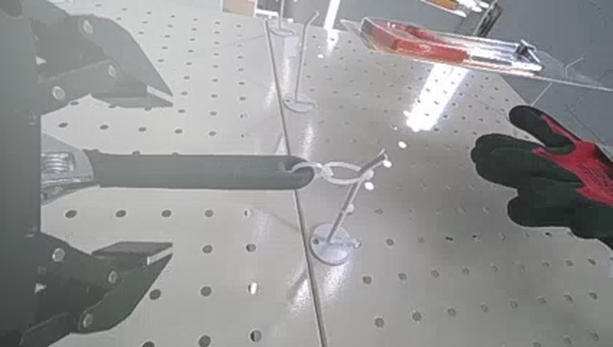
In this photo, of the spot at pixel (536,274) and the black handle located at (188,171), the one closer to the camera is the black handle located at (188,171).
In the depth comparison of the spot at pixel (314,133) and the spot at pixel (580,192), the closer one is the spot at pixel (580,192).
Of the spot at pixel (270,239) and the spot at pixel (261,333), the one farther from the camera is the spot at pixel (270,239).
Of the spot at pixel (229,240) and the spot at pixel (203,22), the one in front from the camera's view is the spot at pixel (229,240).
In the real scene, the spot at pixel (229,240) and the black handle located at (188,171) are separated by 9.2 cm, point to point.
